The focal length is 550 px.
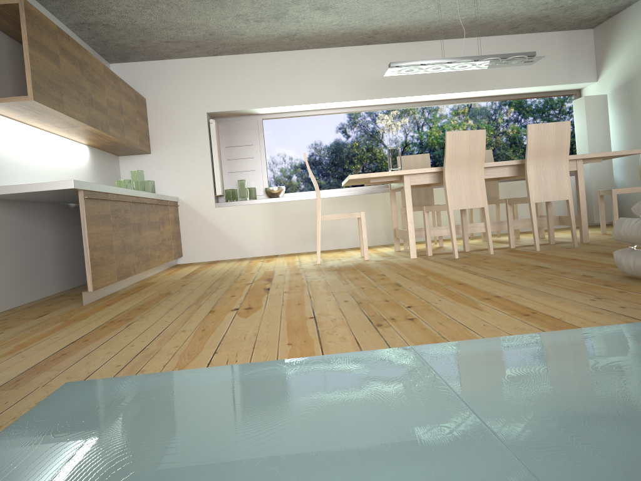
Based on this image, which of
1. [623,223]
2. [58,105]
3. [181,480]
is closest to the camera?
[181,480]

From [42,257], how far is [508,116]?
578 centimetres

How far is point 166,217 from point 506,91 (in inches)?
176

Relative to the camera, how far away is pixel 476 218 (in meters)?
6.89

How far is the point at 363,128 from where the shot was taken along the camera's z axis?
7.22m

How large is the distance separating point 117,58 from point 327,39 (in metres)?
2.43

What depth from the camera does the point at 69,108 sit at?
4158 millimetres

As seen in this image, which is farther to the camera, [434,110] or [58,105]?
[434,110]

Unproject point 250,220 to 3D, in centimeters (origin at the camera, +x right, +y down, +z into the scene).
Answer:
(-85, -4, 672)

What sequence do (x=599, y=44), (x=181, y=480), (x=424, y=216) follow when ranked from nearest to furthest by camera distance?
(x=181, y=480) < (x=424, y=216) < (x=599, y=44)

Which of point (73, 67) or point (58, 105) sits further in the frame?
point (73, 67)

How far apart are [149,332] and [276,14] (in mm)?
3953

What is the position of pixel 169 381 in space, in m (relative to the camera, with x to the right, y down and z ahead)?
(-0.45, 0.47, 1.66)

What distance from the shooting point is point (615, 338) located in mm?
1693

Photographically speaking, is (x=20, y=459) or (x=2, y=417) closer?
(x=20, y=459)

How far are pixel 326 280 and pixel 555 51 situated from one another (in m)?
4.95

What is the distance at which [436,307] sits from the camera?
246cm

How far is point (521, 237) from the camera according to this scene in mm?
6005

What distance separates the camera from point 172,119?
665cm

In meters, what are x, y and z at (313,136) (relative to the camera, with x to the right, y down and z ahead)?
(-0.09, -1.13, 7.18)

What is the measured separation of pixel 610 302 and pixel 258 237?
4896mm

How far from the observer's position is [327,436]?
1.15 meters

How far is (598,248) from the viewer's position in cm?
422
